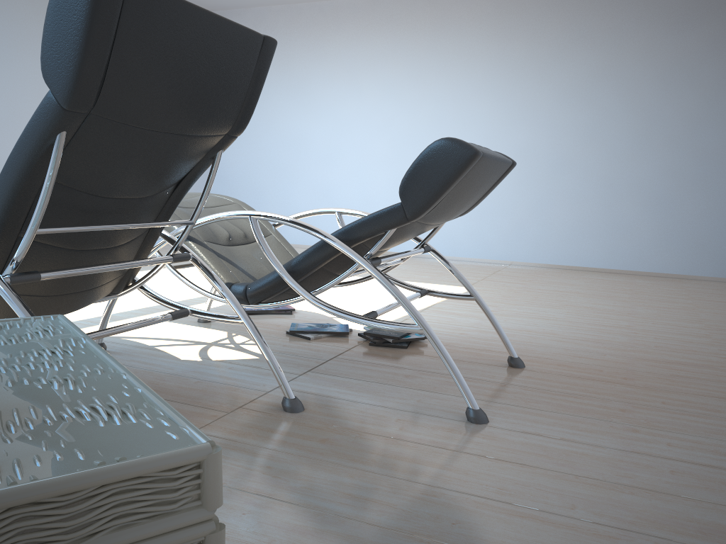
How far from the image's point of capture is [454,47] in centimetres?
685

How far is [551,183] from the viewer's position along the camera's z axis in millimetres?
6601

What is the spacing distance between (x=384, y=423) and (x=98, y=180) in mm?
1157

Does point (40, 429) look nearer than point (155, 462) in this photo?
No

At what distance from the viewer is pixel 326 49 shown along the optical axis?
7454 mm

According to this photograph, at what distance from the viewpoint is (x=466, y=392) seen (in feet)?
7.00

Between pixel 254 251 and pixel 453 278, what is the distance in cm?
298

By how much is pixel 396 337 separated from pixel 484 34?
477 cm

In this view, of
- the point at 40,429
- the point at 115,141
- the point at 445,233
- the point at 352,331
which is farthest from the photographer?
the point at 445,233

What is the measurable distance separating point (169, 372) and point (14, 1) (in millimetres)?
4701

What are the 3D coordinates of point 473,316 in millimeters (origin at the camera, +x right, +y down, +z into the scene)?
(691, 278, 3942)

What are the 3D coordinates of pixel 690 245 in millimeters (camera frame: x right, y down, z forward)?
(3201, -260, 6150)

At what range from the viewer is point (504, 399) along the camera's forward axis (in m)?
2.37

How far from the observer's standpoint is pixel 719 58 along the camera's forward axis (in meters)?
5.88

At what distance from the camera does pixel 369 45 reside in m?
7.23

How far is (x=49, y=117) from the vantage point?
58.7 inches

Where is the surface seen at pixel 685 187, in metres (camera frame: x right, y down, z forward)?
(3.13, -0.82, 6.11)

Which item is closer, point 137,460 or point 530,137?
point 137,460

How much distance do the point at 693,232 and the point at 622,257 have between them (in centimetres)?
68

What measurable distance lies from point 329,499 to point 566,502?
0.60 metres

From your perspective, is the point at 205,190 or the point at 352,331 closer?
the point at 205,190

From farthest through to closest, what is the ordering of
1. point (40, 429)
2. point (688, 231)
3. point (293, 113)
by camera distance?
point (293, 113)
point (688, 231)
point (40, 429)

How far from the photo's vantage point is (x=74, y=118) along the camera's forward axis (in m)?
1.51
